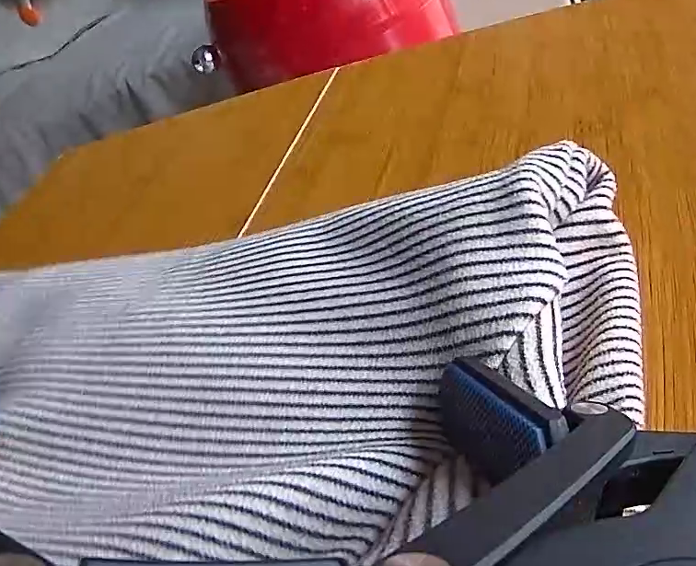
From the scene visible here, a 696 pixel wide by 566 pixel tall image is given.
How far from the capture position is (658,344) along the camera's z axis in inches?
6.95

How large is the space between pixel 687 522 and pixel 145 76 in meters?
1.130

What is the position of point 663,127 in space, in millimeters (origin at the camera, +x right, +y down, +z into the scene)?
(125, -56, 243)

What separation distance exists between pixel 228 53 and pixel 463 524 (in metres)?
0.665

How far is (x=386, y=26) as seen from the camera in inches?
24.62

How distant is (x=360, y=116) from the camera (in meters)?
0.360

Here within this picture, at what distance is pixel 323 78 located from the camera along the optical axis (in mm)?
423

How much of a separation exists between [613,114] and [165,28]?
1.041 meters

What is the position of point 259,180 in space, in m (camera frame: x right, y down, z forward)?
(-0.046, -0.053, 0.351)

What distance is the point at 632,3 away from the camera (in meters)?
0.328

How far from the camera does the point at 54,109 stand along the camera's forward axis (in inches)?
46.28

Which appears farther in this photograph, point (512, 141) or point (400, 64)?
point (400, 64)

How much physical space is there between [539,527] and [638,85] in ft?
0.822

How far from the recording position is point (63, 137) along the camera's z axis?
1.194m

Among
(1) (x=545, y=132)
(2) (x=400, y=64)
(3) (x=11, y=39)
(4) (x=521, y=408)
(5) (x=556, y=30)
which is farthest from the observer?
(3) (x=11, y=39)

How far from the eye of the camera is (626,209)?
0.220 metres

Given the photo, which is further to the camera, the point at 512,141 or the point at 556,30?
the point at 556,30

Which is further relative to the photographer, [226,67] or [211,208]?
[226,67]

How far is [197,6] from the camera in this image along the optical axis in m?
1.168

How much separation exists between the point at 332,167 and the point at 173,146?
0.534ft

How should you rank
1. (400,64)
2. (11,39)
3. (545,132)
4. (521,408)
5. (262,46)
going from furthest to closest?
1. (11,39)
2. (262,46)
3. (400,64)
4. (545,132)
5. (521,408)

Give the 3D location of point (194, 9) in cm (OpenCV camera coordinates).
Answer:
(-26.6, -49.1, 114.5)

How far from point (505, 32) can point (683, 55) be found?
4.66 inches
